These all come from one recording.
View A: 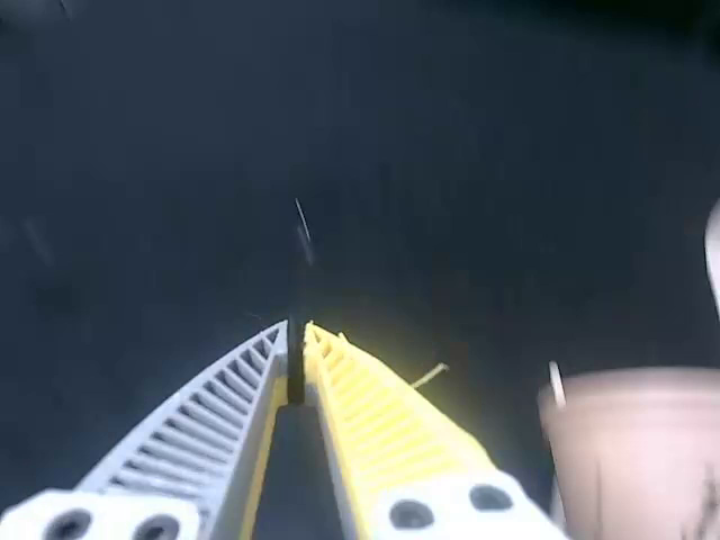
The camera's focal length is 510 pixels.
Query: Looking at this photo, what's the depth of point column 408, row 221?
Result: 34.5 centimetres
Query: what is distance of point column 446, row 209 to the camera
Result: 35.0 centimetres
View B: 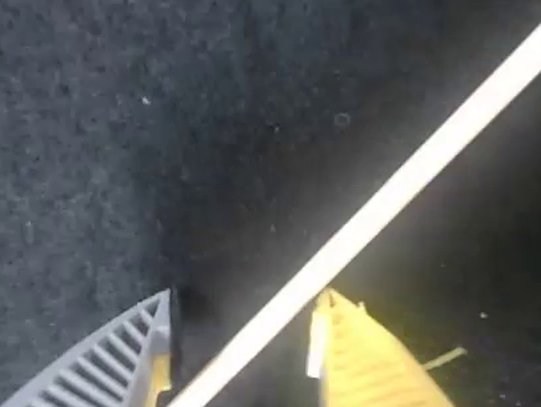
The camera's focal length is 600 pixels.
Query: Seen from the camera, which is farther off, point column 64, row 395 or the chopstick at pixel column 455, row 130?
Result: the chopstick at pixel column 455, row 130
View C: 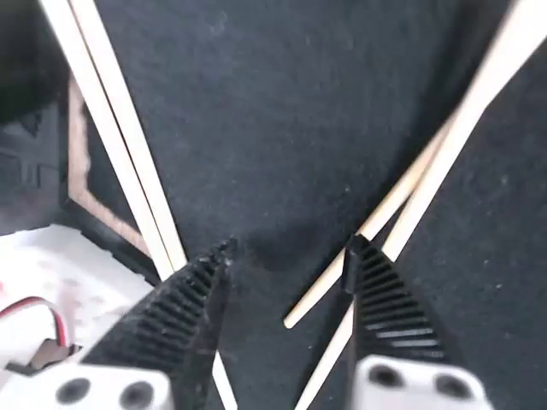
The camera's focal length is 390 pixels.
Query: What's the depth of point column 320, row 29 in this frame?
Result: 10.9 centimetres
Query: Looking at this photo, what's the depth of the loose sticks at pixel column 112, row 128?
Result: 12.2 centimetres
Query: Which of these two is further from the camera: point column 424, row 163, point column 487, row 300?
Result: point column 487, row 300
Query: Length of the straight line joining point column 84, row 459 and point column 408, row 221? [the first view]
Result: 23.2 centimetres
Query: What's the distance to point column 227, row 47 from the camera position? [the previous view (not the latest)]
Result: 12.0 centimetres
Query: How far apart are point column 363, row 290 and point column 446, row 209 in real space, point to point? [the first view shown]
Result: 8.7 centimetres
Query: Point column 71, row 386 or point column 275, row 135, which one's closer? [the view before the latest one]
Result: point column 71, row 386
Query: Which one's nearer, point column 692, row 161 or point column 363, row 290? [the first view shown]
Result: point column 363, row 290
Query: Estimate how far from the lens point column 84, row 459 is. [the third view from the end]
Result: 25.9 centimetres
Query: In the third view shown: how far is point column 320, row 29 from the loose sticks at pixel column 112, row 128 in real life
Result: 6.9 centimetres
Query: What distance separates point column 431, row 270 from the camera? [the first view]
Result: 32.0 centimetres
